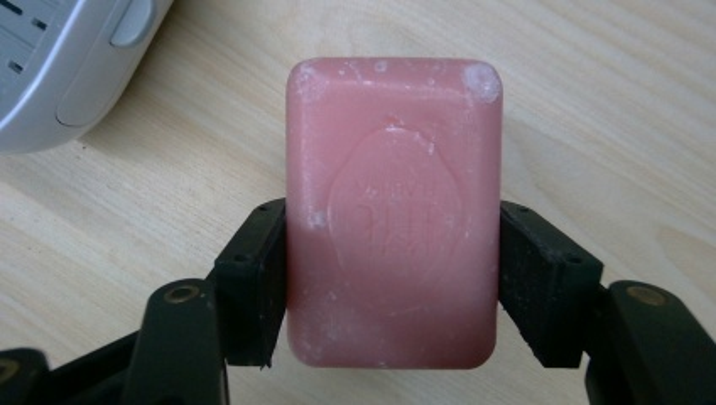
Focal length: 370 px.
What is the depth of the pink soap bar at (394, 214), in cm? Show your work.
True size ≈ 7.3 cm
Edge pixels: (394, 59), (394, 367)
Size in the image = 367 − 59 = 308 px
Distance = focal length × true size ÷ size in the image = 370 × 7.3 ÷ 308 = 8.8 cm
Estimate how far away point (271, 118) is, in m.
0.157
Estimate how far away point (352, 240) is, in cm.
8.6
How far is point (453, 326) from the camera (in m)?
0.087
